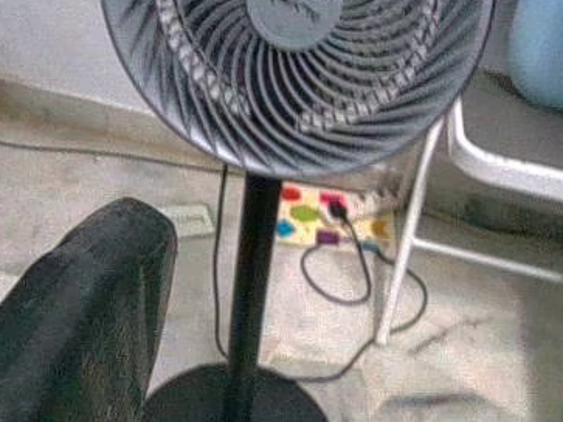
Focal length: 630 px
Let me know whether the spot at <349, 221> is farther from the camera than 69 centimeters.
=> Yes
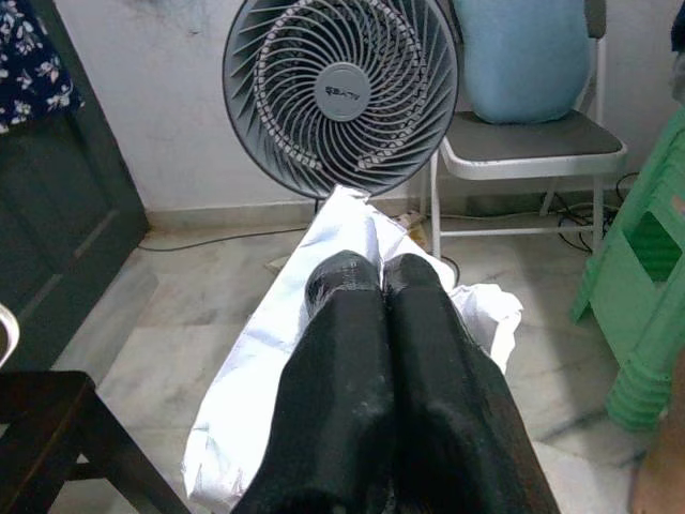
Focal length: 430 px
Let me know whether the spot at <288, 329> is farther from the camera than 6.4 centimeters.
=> Yes
